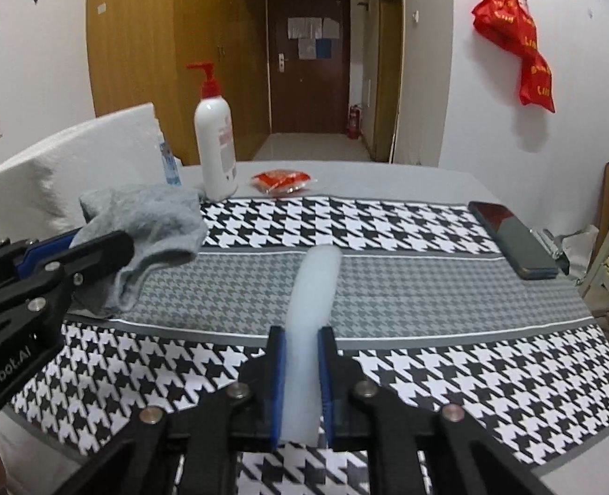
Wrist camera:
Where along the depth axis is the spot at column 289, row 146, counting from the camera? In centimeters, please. It's roughly 318.0 centimeters from the lens.
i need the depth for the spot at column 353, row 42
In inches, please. The depth is 114.6 inches.
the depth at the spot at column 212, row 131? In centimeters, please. I'd estimate 33.6 centimeters.
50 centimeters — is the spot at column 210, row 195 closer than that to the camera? Yes.
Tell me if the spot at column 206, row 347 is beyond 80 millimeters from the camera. Yes.
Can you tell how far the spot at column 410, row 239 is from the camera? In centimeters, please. It's roughly 31.3 centimeters from the lens.
